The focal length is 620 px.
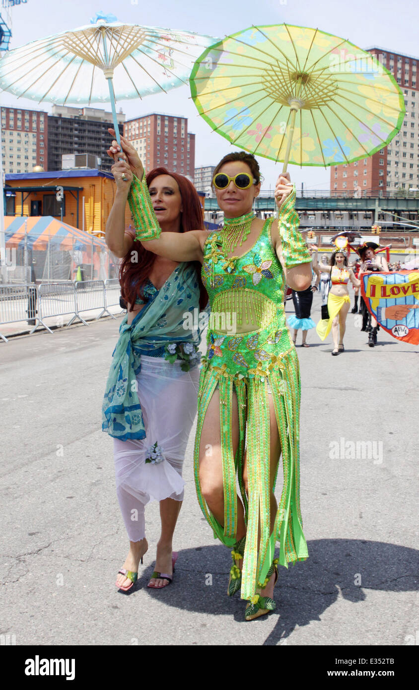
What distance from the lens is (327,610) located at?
2918 millimetres

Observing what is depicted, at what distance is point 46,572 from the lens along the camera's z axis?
3.23 meters

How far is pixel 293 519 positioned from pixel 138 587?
885 millimetres

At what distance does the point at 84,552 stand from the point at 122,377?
1.07 metres

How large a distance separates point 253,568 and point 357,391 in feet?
18.6

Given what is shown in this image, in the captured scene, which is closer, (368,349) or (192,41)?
(192,41)

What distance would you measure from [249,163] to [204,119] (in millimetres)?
400

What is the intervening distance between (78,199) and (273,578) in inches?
1427

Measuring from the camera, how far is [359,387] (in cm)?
841

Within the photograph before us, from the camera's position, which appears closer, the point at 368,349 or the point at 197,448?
the point at 197,448

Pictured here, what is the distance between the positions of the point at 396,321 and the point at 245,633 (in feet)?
11.1

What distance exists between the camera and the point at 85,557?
3391mm

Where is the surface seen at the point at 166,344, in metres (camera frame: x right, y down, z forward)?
(-0.23, 0.00, 3.21)

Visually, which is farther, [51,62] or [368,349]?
[368,349]

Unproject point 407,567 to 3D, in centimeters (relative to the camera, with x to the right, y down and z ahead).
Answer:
(107, 121, 335)

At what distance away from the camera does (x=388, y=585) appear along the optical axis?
10.4 feet

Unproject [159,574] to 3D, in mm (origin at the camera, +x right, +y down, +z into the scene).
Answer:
(-259, 1190, 3213)

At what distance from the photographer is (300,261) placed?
2.79 metres

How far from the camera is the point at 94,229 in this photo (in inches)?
1462

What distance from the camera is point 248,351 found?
288cm

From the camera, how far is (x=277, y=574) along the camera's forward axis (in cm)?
316
